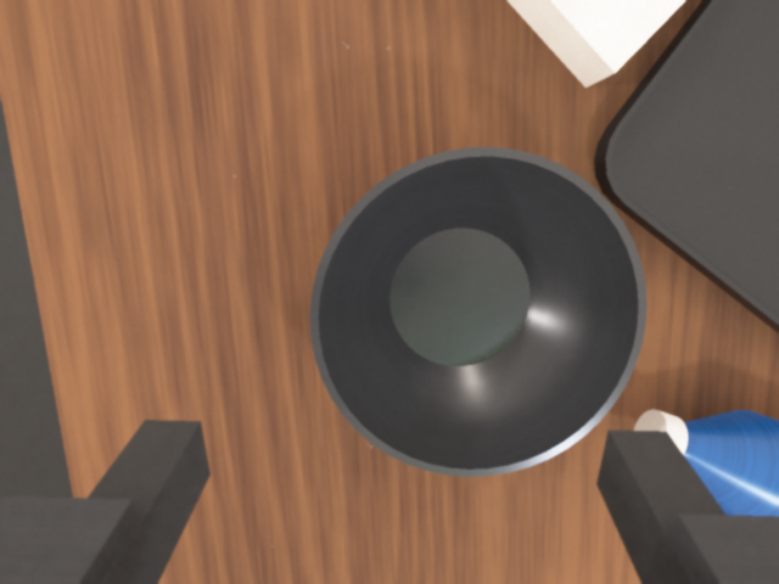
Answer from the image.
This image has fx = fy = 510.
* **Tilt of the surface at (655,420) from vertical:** 0 deg
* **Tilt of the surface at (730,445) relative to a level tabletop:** 47 deg
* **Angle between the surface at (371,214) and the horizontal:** 67 deg
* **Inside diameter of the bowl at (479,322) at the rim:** 16 centimetres
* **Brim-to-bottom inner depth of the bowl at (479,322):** 6 centimetres
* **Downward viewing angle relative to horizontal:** 79 deg
